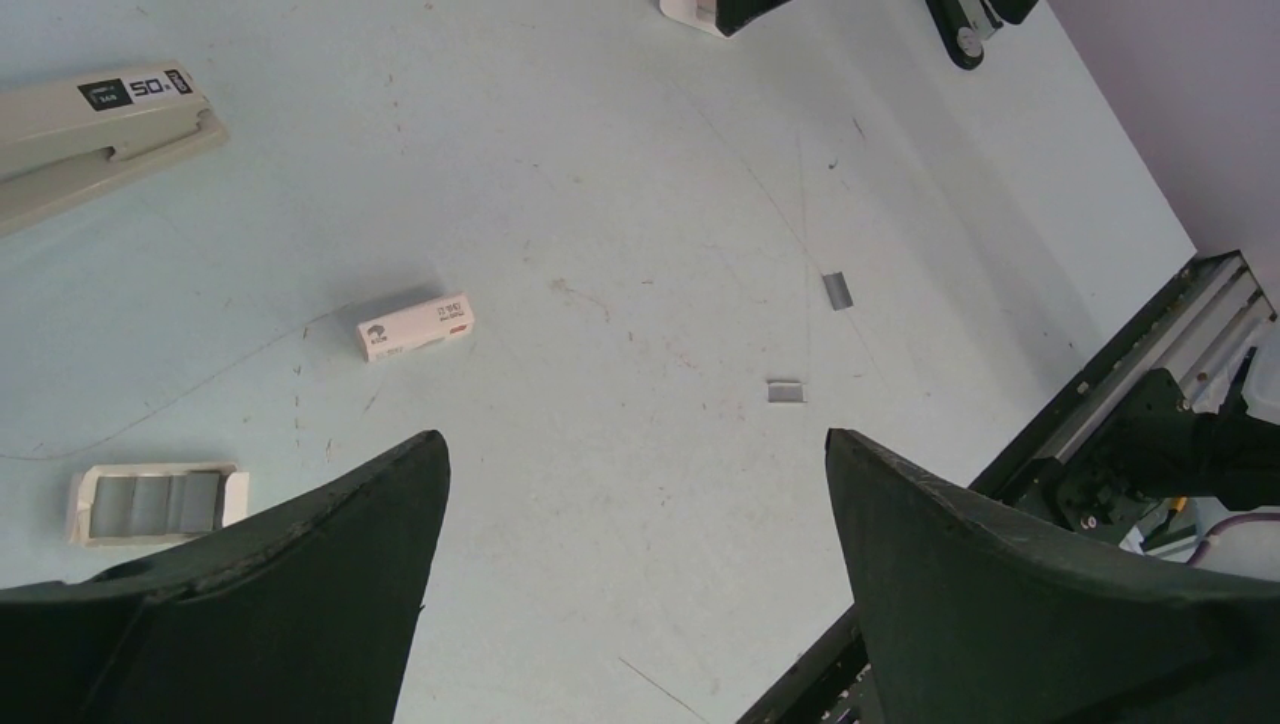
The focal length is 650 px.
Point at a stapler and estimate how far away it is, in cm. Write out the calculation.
Location: (104, 127)
Endpoints: (70, 81), (115, 188)
Size in the image = √((115 − 70)² + (188 − 81)²) = 116 px
True size ≈ 4.9 cm
Depth = focal length × true size / size in the image = 650 × 4.9 / 116 = 27.5 cm
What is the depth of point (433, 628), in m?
0.320
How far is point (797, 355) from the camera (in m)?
0.435
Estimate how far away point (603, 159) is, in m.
0.411
